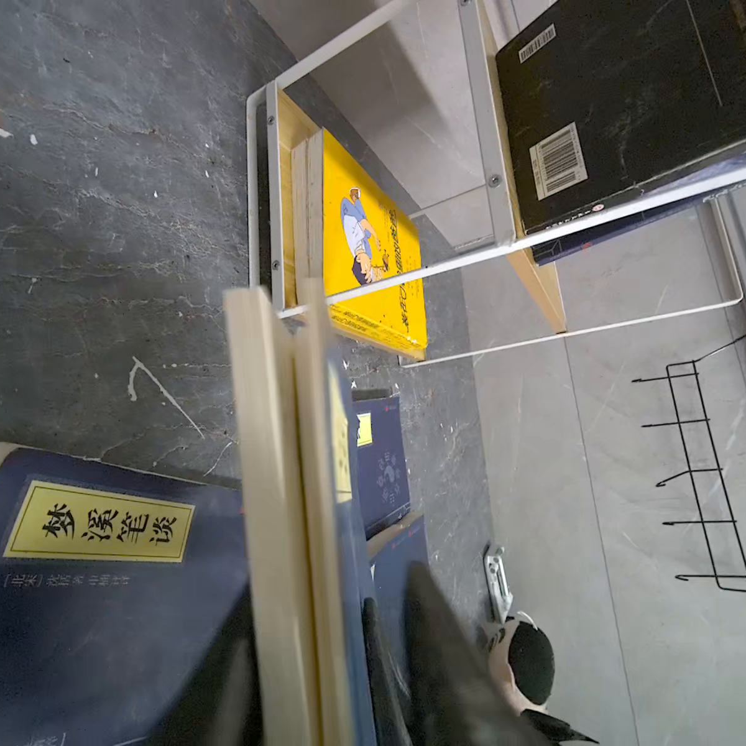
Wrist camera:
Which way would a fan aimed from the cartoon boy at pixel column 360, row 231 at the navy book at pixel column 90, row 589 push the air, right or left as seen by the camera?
Left.
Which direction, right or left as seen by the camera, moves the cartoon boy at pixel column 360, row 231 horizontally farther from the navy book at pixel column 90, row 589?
Right.
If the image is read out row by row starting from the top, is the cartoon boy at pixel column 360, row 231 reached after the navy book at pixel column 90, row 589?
No.
